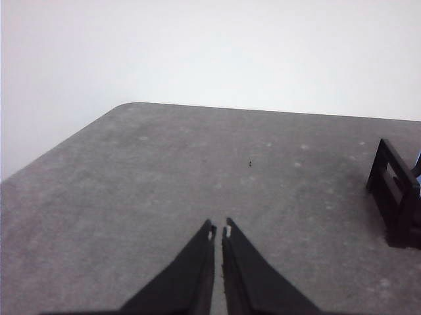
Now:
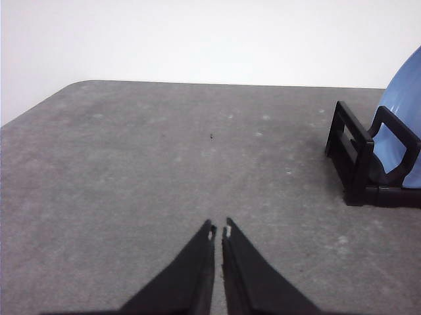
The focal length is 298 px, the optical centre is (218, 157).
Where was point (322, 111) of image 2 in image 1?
[363, 143]
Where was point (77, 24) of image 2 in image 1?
[129, 51]
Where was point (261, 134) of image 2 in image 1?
[299, 165]
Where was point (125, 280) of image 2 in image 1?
hidden
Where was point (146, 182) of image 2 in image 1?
[188, 207]
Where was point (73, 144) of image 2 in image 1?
[122, 165]
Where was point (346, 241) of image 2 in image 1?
[388, 284]
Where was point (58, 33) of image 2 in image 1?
[111, 59]
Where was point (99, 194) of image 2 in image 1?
[145, 216]
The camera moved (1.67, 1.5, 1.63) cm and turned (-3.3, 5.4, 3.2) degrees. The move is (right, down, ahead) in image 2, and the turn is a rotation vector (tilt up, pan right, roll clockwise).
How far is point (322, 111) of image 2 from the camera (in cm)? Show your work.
In image 1: (363, 143)
Lens distortion: small
With the camera's turn undone = (363, 143) rotated by (3.3, -5.4, -3.2) degrees = (329, 120)
Shift in y = 120 - 111 = 9 px, too small to triangulate
Estimated depth ~ 56.6 cm
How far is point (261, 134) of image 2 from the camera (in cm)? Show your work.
In image 1: (299, 165)
Lens distortion: small
With the camera's turn undone = (299, 165) rotated by (3.3, -5.4, -3.2) degrees = (269, 144)
Shift in y = 144 - 134 = 10 px
Pixels from centre = 144 - 157 = -13 px
Depth = (focal length * move down - pixels from centre * move ahead) / shift = (298 * 1.5 - (-13) * 1.63) / 10 = (447 - (-21.19)) / 10 = 468.19 / 10 = 46.8 cm
